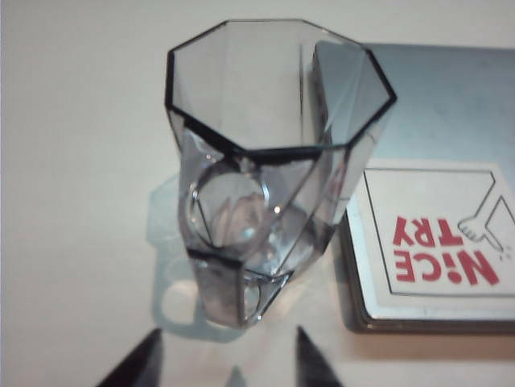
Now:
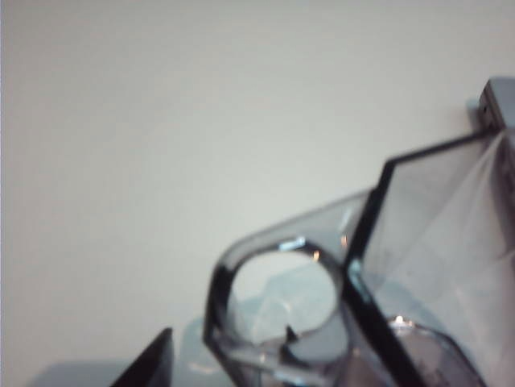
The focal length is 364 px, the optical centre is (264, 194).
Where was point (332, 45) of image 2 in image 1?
[204, 28]
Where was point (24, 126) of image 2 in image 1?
out of view
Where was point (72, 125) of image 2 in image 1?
out of view
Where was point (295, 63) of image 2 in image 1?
[170, 43]
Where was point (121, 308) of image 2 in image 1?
[0, 240]
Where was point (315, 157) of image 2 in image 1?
hidden
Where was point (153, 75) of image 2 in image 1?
[35, 57]
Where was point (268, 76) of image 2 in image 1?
[144, 54]
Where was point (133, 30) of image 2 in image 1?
[19, 19]
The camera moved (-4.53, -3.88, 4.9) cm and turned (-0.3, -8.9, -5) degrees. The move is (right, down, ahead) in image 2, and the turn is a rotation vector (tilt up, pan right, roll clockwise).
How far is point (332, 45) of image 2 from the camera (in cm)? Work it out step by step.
Same point in image 1: (204, 28)
Lens distortion: small
With the camera's turn undone = (204, 28) rotated by (0.3, 8.9, 5) degrees = (276, 25)
Shift in x = 276 - 332 = -56 px
Pixels from centre = 276 - 264 = 12 px
Depth = (focal length × move right - pixels from centre × move ahead) / shift = (364 × (-4.53) - 12 × 4.9) / (-56) = (-1648.92 - 58.8) / (-56) = -1707.72 / (-56) = 30.5 cm
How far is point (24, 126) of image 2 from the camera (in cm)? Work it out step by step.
Same point in image 1: out of view, so can't triangulate
Depth ≈ 24.7 cm
